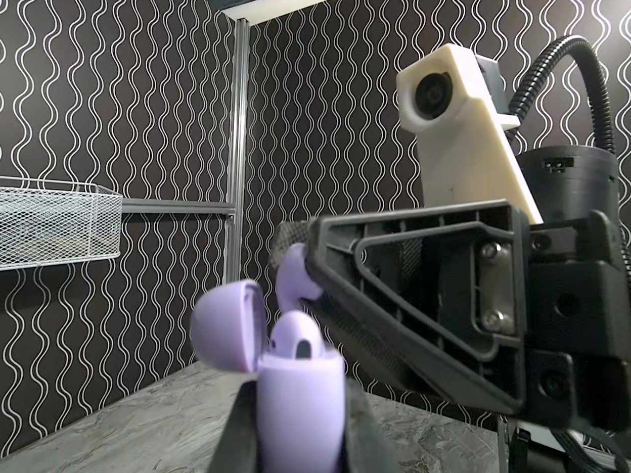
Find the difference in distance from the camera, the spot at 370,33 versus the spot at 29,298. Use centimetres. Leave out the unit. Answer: 21.4
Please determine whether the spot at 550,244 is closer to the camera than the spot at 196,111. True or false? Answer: True
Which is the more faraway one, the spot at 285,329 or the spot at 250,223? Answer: spot at 250,223
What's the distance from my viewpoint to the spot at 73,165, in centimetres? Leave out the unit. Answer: 64.9
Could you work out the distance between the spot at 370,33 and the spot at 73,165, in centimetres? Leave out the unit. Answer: 72.9
